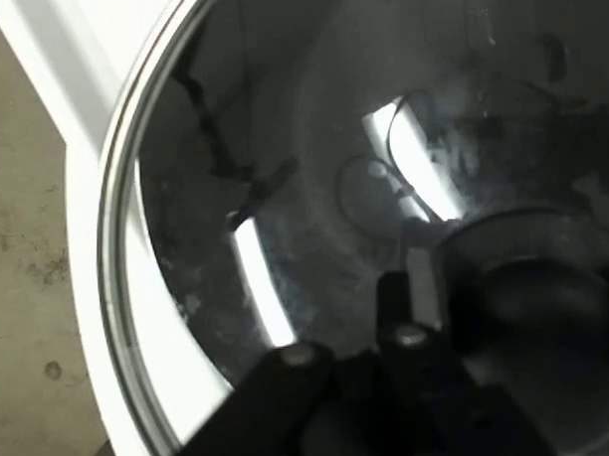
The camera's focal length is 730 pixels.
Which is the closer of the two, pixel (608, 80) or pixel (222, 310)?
Pixel (608, 80).
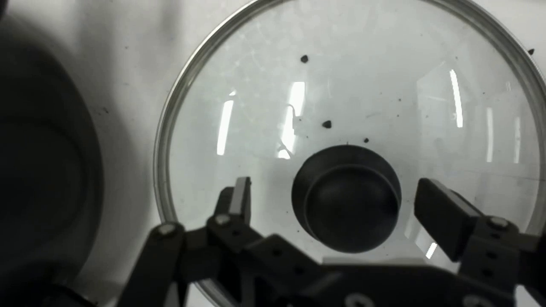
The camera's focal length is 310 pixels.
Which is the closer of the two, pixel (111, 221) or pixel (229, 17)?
Pixel (229, 17).
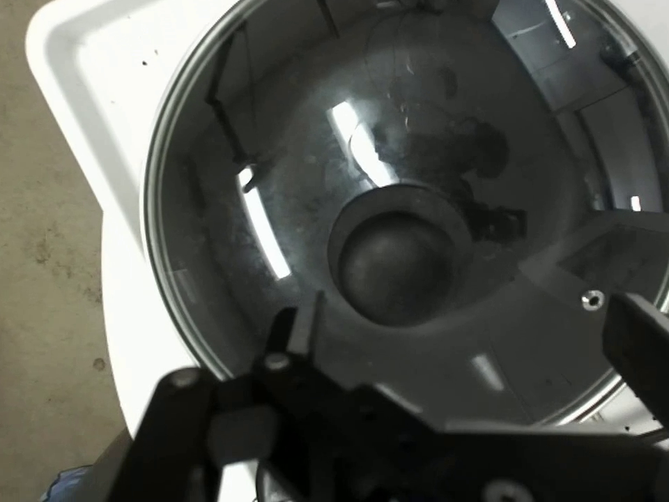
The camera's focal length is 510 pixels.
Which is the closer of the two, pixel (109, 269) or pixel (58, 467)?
Pixel (109, 269).
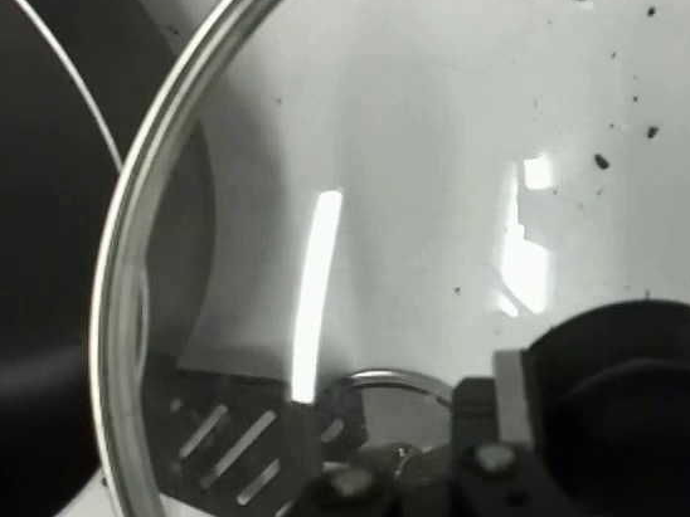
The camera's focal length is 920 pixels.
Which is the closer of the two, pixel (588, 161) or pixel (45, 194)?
Pixel (588, 161).
